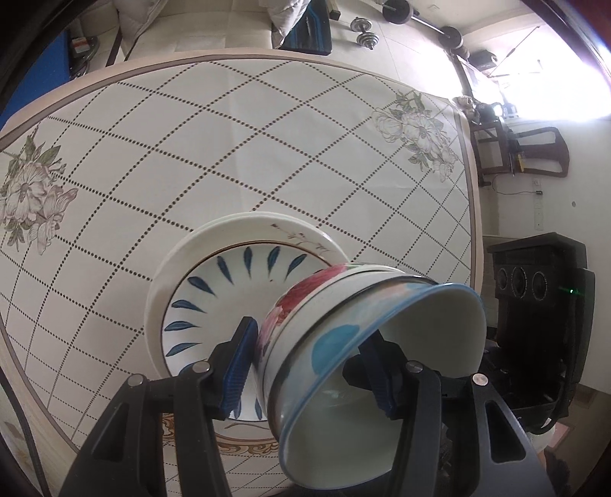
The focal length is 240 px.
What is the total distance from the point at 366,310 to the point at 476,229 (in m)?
0.435

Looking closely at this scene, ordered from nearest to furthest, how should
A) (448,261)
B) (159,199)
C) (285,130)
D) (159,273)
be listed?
1. (159,273)
2. (159,199)
3. (285,130)
4. (448,261)

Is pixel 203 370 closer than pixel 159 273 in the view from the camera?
Yes

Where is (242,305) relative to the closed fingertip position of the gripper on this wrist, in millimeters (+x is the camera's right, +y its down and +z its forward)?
(-57, 5, 68)

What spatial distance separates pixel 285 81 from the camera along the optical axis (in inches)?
7.94

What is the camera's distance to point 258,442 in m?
0.249

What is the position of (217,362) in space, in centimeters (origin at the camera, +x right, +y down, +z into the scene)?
(-3.5, 4.0, 8.1)

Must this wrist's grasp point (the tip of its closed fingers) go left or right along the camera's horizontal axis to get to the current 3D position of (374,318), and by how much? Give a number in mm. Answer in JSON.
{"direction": "right", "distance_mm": 23}

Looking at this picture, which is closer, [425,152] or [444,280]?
[425,152]

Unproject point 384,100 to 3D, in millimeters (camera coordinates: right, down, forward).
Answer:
(106, -217, 254)

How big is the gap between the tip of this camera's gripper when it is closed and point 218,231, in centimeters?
9.2

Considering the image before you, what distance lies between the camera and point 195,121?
176mm

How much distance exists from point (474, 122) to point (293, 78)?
2080 mm

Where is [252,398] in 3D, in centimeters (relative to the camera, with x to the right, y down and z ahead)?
(-5.6, 14.2, 20.6)

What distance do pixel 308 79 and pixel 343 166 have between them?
116 mm

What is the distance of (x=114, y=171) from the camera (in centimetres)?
15.2

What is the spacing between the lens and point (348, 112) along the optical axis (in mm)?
237

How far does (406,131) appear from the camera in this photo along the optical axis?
274 mm

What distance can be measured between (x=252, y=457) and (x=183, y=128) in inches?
16.67

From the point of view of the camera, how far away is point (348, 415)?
13.0cm

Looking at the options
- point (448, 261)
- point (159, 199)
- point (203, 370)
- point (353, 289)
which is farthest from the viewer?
point (448, 261)

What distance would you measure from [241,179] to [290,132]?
72 millimetres

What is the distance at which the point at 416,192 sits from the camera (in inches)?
11.49

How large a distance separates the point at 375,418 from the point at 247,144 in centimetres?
25.2

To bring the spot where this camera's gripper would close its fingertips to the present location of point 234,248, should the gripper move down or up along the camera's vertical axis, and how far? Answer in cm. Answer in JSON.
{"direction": "up", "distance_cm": 4.3}

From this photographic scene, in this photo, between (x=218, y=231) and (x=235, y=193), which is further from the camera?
(x=235, y=193)

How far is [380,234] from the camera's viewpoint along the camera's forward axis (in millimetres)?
275
